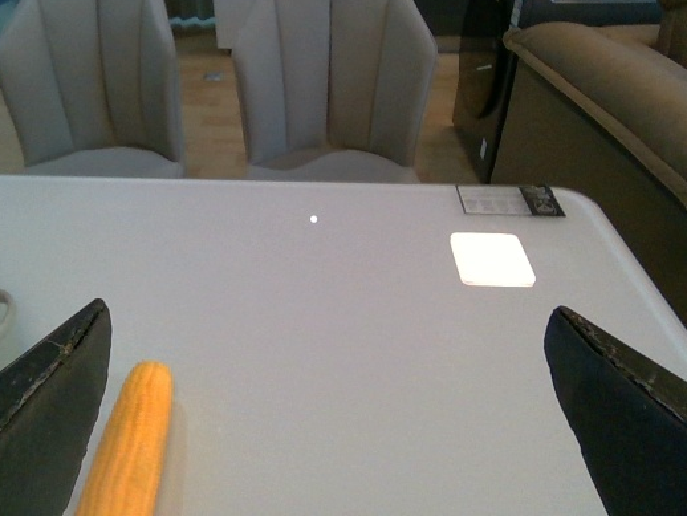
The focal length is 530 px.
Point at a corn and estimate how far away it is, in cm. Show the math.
Pixel: (129, 439)
Edges: (103, 435), (166, 448)
Apparent span = √((166 - 103)² + (448 - 435)²) = 64 px
True span ≈ 4.9 cm
Depth = focal length × true span / apparent span = 530 × 4.9 / 64 = 40.6 cm
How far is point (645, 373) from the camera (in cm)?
7.9
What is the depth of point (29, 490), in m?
0.075
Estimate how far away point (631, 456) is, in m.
0.079
